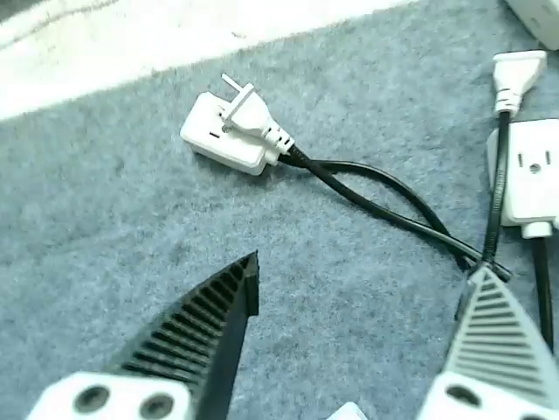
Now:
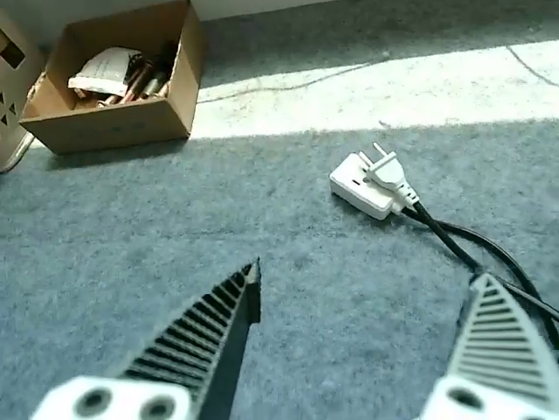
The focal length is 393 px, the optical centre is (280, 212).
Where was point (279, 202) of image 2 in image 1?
[132, 180]
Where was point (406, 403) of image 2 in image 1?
[329, 393]
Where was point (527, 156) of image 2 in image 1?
[415, 45]
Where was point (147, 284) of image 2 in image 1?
[1, 333]
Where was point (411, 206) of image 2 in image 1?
[287, 152]
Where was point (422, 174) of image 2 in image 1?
[295, 98]
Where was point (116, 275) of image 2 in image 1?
out of view
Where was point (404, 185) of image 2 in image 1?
[272, 127]
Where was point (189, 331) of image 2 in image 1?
on the gripper
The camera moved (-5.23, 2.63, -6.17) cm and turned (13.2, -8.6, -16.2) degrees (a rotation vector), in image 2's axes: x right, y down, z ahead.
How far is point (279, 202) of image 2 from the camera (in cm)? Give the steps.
Same point in image 1: (132, 180)
Lens distortion: small
Corrected for the turn = (132, 180) rotated by (-13.2, 8.6, 16.2) degrees = (198, 239)
Shift in x = 198 - 279 = -81 px
Pixels from centre = 198 - 280 = -82 px
Depth = (focal length × move right - pixels from centre × move ahead) / shift = (393 × (-5.23) - (-82) × (-6.17)) / (-81) = (-2055.39 - 505.94) / (-81) = -2561.33 / (-81) = 31.6 cm
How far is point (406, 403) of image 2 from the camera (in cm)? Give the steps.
Same point in image 1: (329, 393)
Lens distortion: small
Corrected for the turn = (329, 393) rotated by (-13.2, 8.6, 16.2) degrees = (325, 541)
Shift in y = 541 - 403 = 138 px
Pixels from centre = 541 - 212 = 329 px
Depth = (focal length × move down - pixels from centre × move ahead) / shift = (393 × 2.63 - 329 × (-6.17)) / 138 = (1033.59 - (-2029.93)) / 138 = 3063.52 / 138 = 22.2 cm
